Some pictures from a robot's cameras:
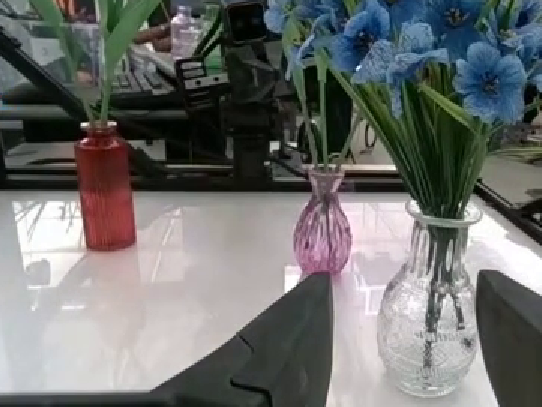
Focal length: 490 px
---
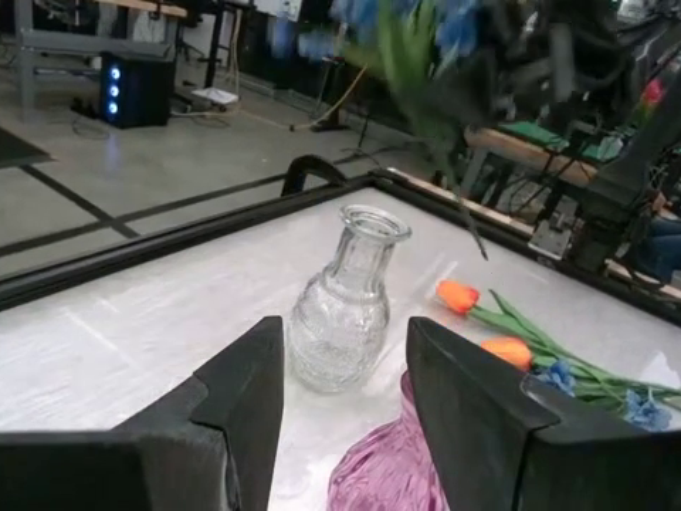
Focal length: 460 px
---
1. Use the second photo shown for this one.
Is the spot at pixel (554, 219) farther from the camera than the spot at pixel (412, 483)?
Yes.
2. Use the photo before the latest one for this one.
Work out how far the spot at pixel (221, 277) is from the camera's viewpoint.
From where the picture was taken, the spot at pixel (221, 277) is about 18.9 inches away.
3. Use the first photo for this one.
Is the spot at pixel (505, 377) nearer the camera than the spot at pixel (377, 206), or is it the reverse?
Of the two, the spot at pixel (505, 377) and the spot at pixel (377, 206), the one nearest the camera is the spot at pixel (505, 377).
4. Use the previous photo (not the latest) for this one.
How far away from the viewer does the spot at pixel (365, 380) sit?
Relative to the camera, the spot at pixel (365, 380) sits at a depth of 13.3 inches.
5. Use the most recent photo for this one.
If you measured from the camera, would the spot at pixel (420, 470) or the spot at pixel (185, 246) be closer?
Between the spot at pixel (420, 470) and the spot at pixel (185, 246), the lens is nearest to the spot at pixel (420, 470).
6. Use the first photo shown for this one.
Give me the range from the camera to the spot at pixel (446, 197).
The spot at pixel (446, 197) is at a depth of 10.9 inches.
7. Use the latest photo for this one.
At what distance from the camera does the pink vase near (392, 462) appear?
Along the camera's viewing axis, the pink vase near (392, 462) is 8.6 inches out.
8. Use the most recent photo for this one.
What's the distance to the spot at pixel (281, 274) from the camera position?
By my estimate, the spot at pixel (281, 274) is 18.9 inches from the camera.
